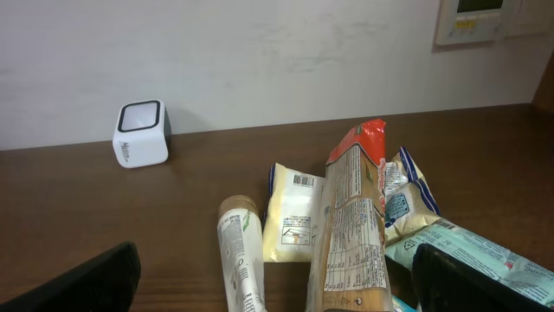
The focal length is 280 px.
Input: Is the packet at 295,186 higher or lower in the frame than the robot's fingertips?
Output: The packet at 295,186 is higher in the frame.
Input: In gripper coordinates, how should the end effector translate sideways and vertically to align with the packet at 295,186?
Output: You'd move 2.4 centimetres to the right and 10.5 centimetres down.
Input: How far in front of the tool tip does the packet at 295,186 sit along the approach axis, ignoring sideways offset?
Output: Roughly 22.3 centimetres.
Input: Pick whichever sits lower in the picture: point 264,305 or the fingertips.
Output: In the picture, point 264,305 appears lower than the fingertips.
